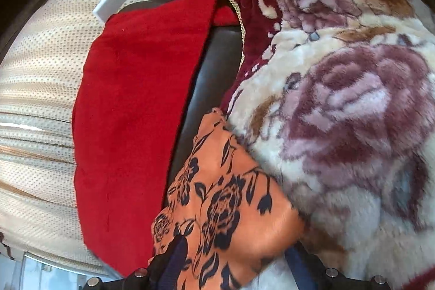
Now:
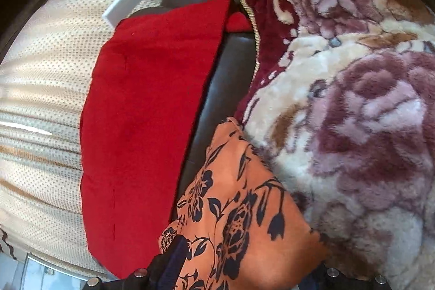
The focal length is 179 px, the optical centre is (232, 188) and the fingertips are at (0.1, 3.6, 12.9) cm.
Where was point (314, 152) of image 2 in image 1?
[285, 139]
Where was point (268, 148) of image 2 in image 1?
[247, 136]
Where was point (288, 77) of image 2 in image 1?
[269, 70]
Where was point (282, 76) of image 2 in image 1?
[264, 69]
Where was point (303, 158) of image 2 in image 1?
[275, 144]
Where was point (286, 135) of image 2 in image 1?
[262, 124]
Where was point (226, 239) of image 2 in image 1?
[212, 218]
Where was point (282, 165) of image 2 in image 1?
[258, 151]
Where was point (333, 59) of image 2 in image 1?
[309, 53]
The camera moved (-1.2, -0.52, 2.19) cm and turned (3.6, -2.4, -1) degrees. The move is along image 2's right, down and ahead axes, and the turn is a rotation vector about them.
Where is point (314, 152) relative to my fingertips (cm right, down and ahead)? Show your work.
Match in image 1: (285, 139)
Lens distortion: too large to triangulate
Estimated depth ≈ 13.5 cm
Right of the camera ≈ 6.9 cm
Down from the camera ≈ -2.9 cm
From the fingertips = (right, down, depth) - fingertips = (6.9, -2.9, 13.5) - (0.1, 3.6, 12.9) = (6.8, -6.5, 0.6) cm
Would closing now pinch that exact spot? no
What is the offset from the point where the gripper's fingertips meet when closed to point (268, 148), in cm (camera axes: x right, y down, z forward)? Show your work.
Match in image 1: (247, 136)
Lens distortion: small
Corrected for the turn = (247, 136) rotated by (-3.6, 2.4, 1) degrees = (255, 148)
Parallax in x = 255 - 268 = -13 px
Pixels from centre = 255 - 232 = 23 px
Depth = (focal length · move right - pixels from centre · move ahead) / parallax = (179 · (-1.2) - 23 · 2.19) / (-13) = (-214.8 - 50.37) / (-13) = -265.17 / (-13) = 20.4 cm
Right of the camera ≈ 4.3 cm
Down from the camera ≈ -4.7 cm
From the fingertips = (right, down, depth) - fingertips = (4.3, -4.7, 20.4) - (0.1, 3.6, 12.9) = (4.2, -8.3, 7.5) cm
Would closing now pinch that exact spot? no
